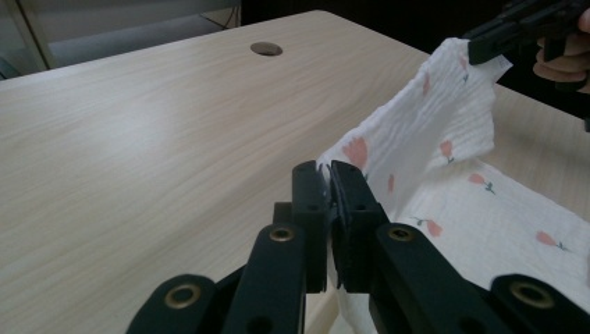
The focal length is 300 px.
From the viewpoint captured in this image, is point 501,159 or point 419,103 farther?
point 501,159

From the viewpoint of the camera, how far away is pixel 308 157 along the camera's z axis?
0.289 metres

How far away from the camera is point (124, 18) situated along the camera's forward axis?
3.906ft

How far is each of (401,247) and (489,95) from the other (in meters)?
0.271

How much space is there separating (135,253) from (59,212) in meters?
0.067

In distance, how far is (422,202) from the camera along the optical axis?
10.48 inches

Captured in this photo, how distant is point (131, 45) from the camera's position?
134.5cm

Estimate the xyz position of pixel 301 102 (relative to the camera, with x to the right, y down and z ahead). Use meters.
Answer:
(0.009, -0.076, 0.359)

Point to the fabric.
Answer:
(416,139)

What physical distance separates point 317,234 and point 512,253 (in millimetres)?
242

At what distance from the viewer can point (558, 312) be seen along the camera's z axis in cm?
5.1

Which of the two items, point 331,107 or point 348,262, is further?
point 331,107

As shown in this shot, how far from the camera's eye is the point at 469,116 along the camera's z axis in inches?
10.64

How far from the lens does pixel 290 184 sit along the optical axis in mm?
262

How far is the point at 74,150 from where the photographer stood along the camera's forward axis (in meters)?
0.252

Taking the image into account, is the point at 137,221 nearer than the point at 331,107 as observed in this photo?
Yes

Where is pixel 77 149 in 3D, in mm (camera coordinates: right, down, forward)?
(-184, -14, 253)

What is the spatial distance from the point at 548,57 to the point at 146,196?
0.371 m
